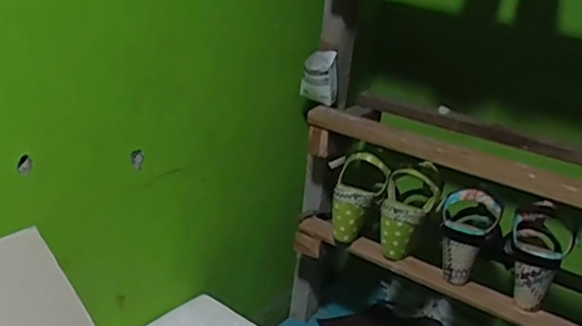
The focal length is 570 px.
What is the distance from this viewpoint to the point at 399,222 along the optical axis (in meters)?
0.85

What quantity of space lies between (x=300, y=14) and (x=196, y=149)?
0.916 feet

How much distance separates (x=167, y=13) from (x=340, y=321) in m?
0.69

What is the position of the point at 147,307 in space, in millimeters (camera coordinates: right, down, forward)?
(-211, 213, 846)

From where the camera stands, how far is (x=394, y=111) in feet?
3.36

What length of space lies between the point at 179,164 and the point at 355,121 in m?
0.28

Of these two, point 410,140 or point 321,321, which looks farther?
point 321,321

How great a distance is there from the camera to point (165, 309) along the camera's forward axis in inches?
34.60

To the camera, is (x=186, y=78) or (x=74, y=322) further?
(x=186, y=78)

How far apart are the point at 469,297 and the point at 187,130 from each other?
0.48 m

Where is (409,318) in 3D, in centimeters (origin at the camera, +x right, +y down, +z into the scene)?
(24.2, 31.8, 117.3)

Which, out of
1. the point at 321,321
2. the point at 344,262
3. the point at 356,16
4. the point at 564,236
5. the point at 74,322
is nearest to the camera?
the point at 74,322

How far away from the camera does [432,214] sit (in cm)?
88.9

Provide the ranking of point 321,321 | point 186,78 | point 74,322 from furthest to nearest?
point 321,321
point 186,78
point 74,322

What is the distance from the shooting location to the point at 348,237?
0.92m

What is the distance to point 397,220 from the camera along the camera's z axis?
0.85 meters

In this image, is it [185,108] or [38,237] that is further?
[185,108]

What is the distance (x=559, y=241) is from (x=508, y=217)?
0.359 feet

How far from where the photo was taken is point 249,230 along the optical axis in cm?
102.4

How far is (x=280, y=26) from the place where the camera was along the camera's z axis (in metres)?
0.92

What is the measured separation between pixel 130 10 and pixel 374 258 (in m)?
0.51

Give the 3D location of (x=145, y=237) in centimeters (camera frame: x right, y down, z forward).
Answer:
(-20.6, 10.5, 81.6)

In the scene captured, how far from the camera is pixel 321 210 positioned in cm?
107.6
